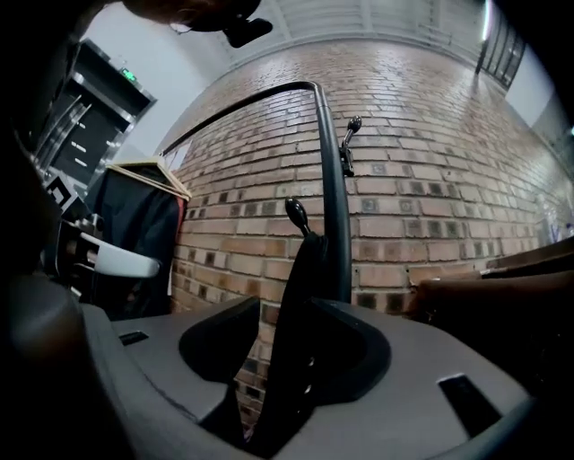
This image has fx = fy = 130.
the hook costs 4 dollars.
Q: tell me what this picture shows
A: a wide-angle view of a grey gripper with black pads in front of a black pipe frame and a brick wall.
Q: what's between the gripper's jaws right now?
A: there's a long black item between the jaws, though it's hard to tell exactly what it is.
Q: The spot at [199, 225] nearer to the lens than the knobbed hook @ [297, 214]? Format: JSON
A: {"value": false}
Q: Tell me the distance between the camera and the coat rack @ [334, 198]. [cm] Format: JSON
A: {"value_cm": 13.2}
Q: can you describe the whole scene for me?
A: a gripper reaches toward a black metal frame with rounded, knob-ended pieces on it, in front of a brick wall. on the left, dark fabric hangs below light wooden bars, near some dark equipment. the fisheye lens bends everything and leaves the corners dark.
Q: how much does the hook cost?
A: 4 dollars
